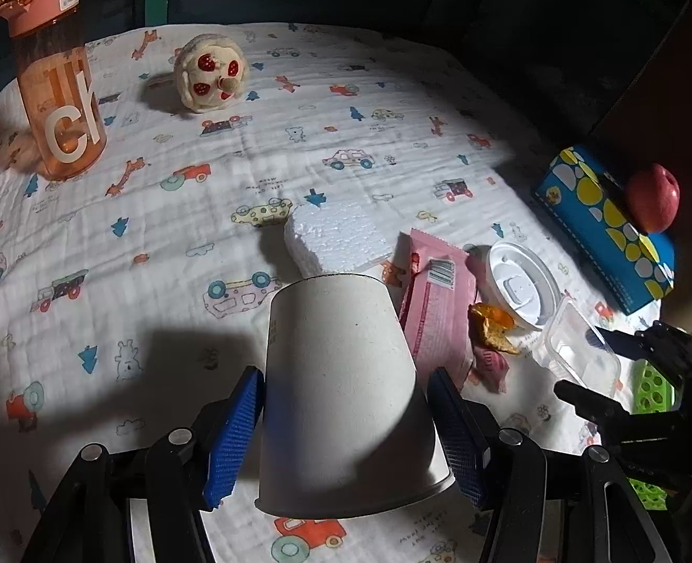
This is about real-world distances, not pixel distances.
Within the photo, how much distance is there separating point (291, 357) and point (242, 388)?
0.02 meters

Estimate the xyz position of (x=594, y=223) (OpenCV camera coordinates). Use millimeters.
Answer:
(301, -72, 304)

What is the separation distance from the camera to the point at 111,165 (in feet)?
0.77

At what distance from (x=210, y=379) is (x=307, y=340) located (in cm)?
10.4

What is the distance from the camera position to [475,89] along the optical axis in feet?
1.74

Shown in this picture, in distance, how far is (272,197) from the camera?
257 millimetres

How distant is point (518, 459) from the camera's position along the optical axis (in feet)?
0.20

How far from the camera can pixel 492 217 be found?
320 mm

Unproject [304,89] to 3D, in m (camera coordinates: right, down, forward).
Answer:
(-0.053, -0.245, 0.360)

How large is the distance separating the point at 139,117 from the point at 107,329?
0.25m

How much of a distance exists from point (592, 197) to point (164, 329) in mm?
442

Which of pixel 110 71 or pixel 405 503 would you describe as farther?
pixel 110 71

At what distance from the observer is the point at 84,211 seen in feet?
0.67

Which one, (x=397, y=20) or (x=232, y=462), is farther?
(x=397, y=20)

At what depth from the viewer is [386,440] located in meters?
0.09

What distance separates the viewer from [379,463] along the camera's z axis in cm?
8.3

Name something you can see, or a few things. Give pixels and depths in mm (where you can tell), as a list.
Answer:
- cup [344, 397]: 94 mm
- red apple [652, 197]

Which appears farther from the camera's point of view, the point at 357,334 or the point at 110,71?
the point at 110,71
